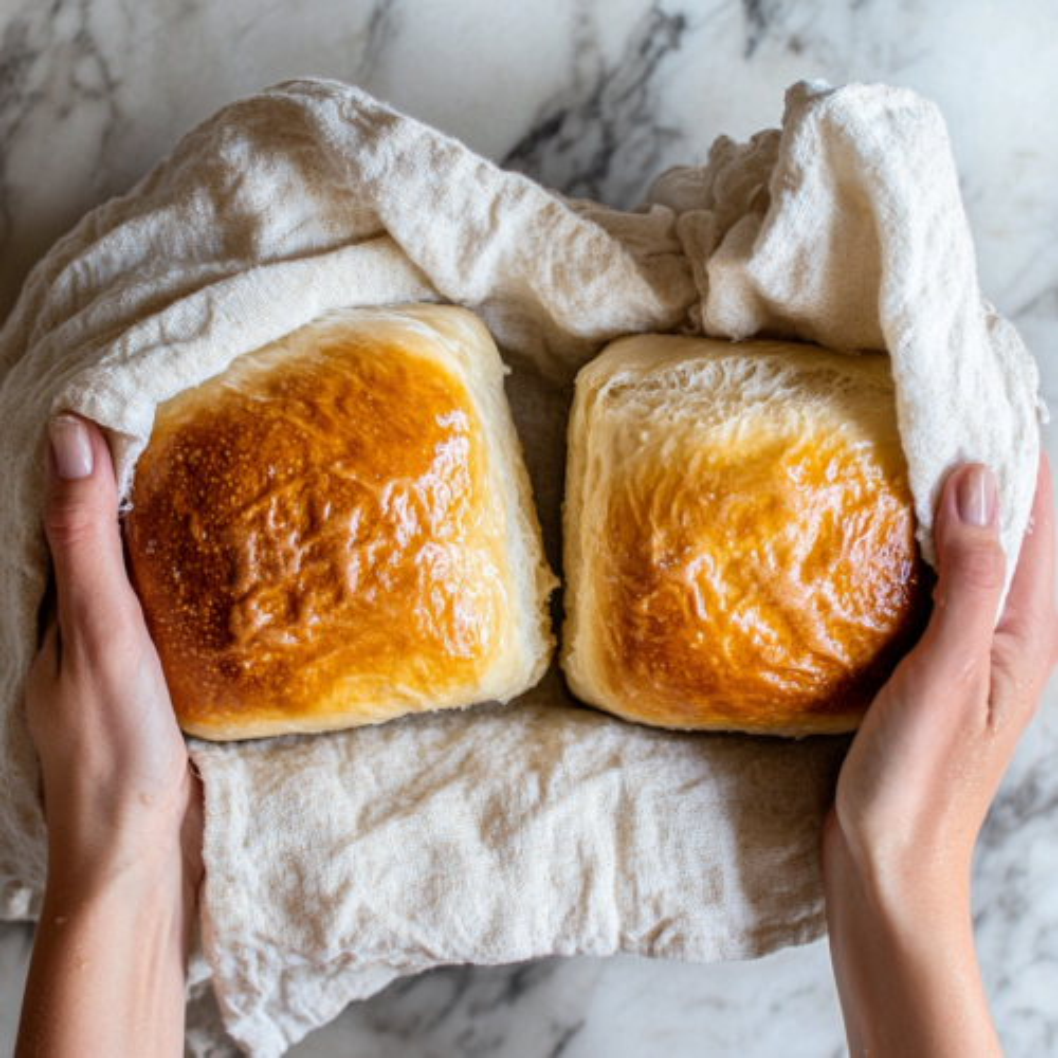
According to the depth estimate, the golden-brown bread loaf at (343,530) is 15.1 inches from the camera.
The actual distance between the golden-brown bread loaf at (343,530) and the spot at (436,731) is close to 3.0 inches.
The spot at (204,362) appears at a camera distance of 15.2 inches.
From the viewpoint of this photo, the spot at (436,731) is 16.7 inches away.
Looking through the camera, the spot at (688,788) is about 16.1 inches away.
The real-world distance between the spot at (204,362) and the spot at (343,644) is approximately 3.4 inches.
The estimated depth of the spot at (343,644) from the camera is 15.3 inches.
